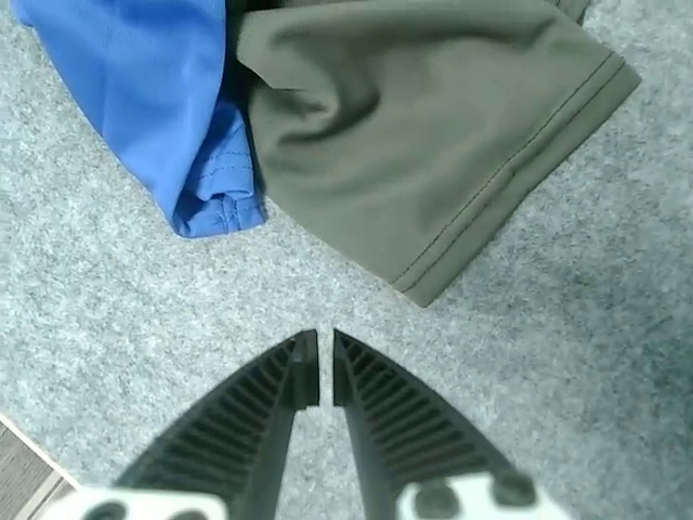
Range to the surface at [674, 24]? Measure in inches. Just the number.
8.6
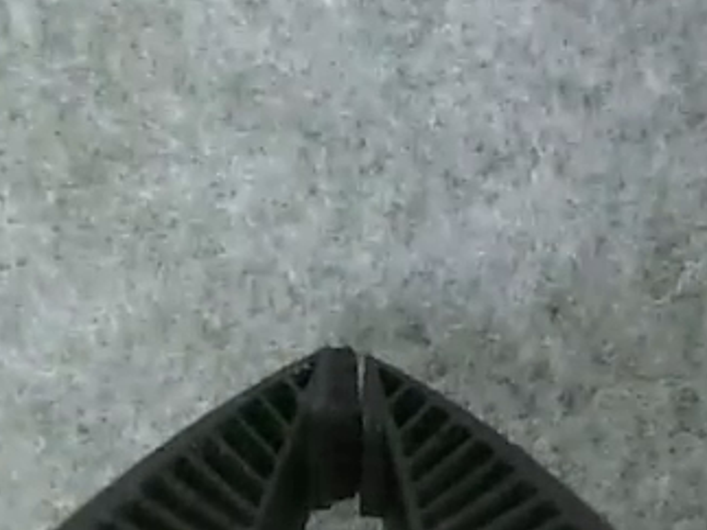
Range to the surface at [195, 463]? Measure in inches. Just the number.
4.2
